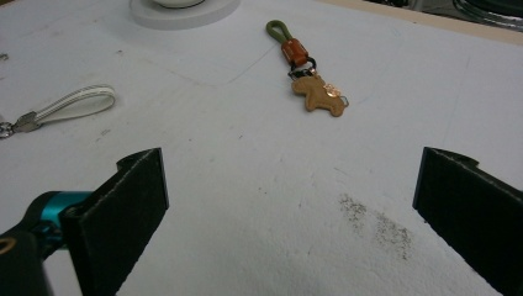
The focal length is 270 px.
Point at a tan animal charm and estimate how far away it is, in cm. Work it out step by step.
Position in the image: (323, 98)
Edge pixels: (296, 80), (341, 114)
Span in pixels = sqrt((341 - 296)**2 + (114 - 80)**2) = 56 px
Real span ~ 5.7 cm
Distance = focal length * real span / span in pixels = 270 * 5.7 / 56 = 27.5 cm
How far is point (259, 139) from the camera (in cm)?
23.3
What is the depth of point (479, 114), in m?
0.24
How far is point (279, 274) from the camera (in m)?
0.16
